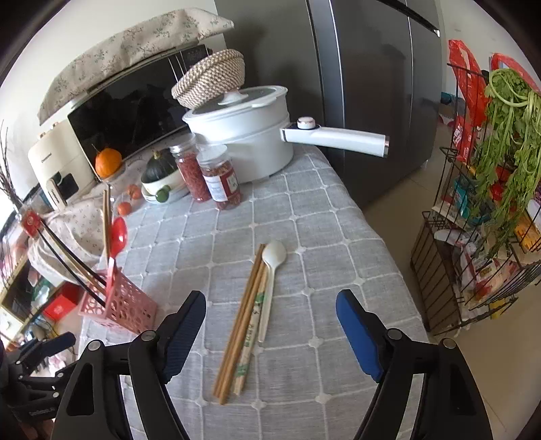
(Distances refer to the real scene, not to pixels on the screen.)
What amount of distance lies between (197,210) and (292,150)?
0.837 feet

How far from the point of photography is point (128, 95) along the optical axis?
365 millimetres

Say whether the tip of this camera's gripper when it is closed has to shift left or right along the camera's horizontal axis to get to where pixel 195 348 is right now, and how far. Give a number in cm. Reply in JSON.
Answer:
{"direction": "left", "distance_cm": 10.2}

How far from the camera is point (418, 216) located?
67.9cm

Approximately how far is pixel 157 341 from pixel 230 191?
0.336 metres

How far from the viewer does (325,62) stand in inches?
13.50

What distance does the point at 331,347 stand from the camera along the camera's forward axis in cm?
21.1

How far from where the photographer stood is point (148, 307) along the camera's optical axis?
267 mm

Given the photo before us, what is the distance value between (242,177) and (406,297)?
370mm

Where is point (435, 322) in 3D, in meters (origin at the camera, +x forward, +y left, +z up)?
(0.368, -0.407, -0.209)

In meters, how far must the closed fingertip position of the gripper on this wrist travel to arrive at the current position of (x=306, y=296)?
0.146

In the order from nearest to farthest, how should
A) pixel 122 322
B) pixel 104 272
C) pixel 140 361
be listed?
pixel 140 361 < pixel 122 322 < pixel 104 272

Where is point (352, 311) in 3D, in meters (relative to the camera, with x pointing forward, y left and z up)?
(0.090, -0.038, -0.035)

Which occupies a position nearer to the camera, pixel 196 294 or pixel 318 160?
pixel 196 294

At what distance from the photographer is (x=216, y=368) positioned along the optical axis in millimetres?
216

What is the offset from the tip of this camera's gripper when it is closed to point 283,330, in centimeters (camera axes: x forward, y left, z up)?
(10.9, -1.3, -7.6)

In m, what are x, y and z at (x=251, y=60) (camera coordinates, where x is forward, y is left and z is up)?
(0.541, 0.073, 0.633)

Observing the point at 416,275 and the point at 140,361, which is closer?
the point at 140,361

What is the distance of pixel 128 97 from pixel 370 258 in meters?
0.683

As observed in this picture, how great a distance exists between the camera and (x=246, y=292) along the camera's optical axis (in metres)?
0.278

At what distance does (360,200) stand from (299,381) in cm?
62.7

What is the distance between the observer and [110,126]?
0.386 meters

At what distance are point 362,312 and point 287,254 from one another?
0.228m

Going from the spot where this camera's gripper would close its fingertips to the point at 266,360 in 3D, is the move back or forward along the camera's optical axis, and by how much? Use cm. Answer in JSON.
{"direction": "forward", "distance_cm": 8.6}

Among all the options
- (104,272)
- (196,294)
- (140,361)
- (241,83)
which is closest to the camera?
(140,361)

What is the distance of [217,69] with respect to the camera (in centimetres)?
29.0

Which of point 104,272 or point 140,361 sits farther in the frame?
point 104,272
